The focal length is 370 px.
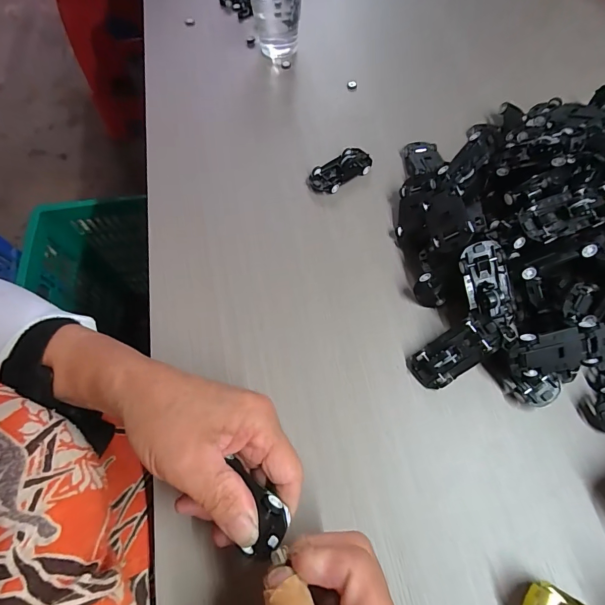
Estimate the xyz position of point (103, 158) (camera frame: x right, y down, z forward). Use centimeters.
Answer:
(-78.9, -57.0, 145.3)

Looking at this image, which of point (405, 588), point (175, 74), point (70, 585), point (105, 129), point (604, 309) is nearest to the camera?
point (70, 585)

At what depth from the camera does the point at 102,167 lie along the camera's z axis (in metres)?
1.483

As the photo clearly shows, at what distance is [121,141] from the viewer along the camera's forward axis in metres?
1.354

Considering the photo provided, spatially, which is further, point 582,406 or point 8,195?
point 8,195

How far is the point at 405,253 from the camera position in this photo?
311 millimetres

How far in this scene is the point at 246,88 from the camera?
435 millimetres

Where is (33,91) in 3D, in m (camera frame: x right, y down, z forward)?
(-1.083, -0.848, 1.476)

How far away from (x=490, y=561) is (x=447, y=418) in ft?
0.278

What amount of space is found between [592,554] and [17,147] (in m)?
1.814

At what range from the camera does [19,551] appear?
0.505 feet

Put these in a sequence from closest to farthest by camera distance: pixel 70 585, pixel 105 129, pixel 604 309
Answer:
pixel 70 585 < pixel 604 309 < pixel 105 129

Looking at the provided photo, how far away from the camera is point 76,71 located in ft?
4.748

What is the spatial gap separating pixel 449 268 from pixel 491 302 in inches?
1.51

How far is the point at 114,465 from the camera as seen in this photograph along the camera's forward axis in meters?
0.266

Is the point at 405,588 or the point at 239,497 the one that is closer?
the point at 239,497

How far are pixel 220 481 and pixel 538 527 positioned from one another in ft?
0.664

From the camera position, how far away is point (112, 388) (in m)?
0.200

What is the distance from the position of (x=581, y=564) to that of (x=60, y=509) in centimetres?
30.0

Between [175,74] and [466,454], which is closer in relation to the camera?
[466,454]

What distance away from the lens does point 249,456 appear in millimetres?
200

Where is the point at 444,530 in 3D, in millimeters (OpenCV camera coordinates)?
(89, 142, 230)

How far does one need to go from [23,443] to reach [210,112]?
37.5 cm
